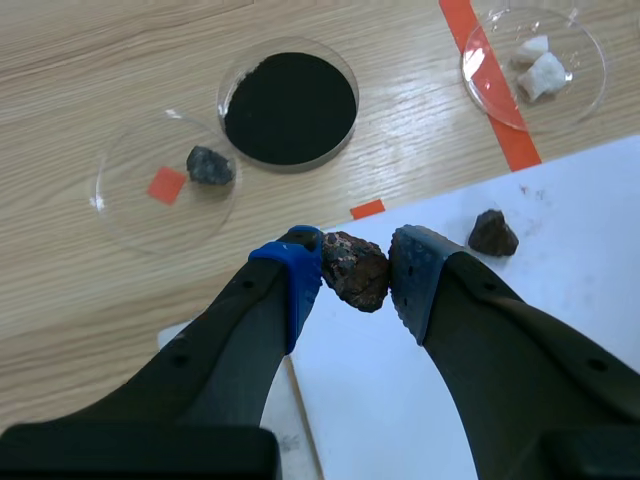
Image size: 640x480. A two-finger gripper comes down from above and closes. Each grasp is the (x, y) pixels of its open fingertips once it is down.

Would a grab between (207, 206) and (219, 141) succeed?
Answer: Yes

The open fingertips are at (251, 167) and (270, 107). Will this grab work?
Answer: No

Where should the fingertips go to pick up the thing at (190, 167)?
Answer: [[205, 206], [219, 141]]

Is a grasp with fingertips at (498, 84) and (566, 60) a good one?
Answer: Yes

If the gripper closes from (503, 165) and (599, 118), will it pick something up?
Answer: No

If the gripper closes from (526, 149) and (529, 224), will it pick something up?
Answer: No

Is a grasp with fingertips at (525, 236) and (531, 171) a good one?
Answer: No

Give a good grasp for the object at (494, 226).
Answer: [[463, 203], [519, 274]]

